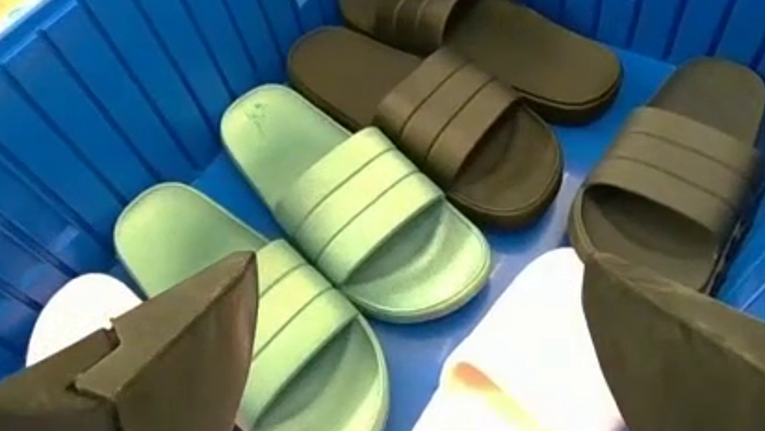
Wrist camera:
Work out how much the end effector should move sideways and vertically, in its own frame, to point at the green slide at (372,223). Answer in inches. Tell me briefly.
Move 0.3 in to the left and 4.4 in down.
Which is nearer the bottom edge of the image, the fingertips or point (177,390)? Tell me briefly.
Point (177,390) is nearer the bottom of the image than the fingertips.
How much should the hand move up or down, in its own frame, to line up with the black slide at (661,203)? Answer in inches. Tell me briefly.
Go 3.4 in down.
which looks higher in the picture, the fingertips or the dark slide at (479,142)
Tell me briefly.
The dark slide at (479,142) is higher in the picture.
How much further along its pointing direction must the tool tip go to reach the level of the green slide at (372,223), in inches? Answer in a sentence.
Along the tool axis, the green slide at (372,223) sits beyond the tool tip by 10.3 in.
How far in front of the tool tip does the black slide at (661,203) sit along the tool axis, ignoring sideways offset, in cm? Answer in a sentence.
For the fingertips to be even with the black slide at (661,203), the arm must advance 24.0 cm.
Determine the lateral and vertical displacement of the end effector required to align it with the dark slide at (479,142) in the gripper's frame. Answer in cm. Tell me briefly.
It's 7.1 cm to the right and 7.4 cm down.
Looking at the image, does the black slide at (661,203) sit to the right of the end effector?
Yes.
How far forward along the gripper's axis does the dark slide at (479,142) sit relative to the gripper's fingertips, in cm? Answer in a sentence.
The dark slide at (479,142) lies ahead of the gripper tips, along the gripper axis, by 32.6 cm.
